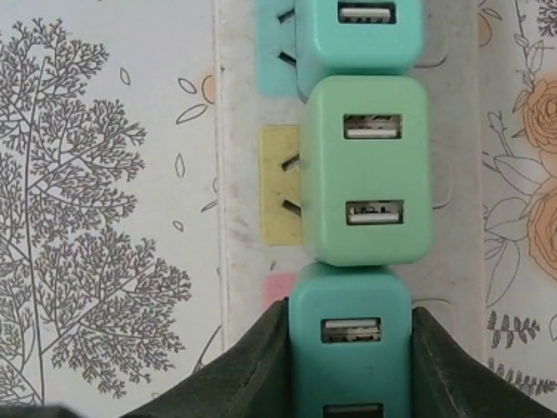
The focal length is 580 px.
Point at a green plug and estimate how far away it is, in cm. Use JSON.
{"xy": [368, 172], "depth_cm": 12.1}
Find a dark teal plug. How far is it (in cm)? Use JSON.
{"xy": [350, 412], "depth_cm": 12.0}
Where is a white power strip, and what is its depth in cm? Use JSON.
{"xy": [236, 113], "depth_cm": 16.2}
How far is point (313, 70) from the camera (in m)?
0.129
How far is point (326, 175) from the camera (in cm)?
12.0
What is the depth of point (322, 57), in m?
0.121
